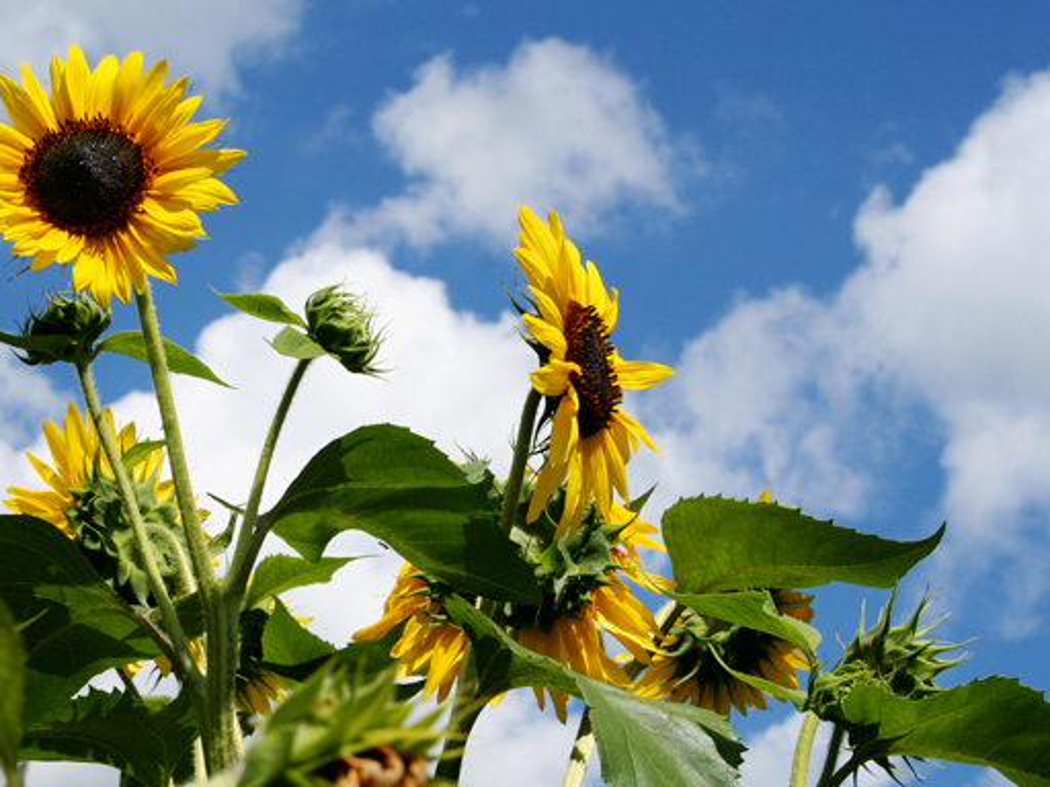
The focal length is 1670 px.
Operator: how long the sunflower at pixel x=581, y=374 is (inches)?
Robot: About 6.4 inches, I think.
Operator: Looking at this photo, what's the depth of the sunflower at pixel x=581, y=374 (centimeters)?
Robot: The sunflower at pixel x=581, y=374 sits about 90.4 centimeters away.
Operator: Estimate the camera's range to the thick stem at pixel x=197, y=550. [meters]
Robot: About 0.752 meters from the camera.
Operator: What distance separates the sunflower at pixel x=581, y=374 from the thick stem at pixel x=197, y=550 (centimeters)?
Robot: ~25.4 centimeters
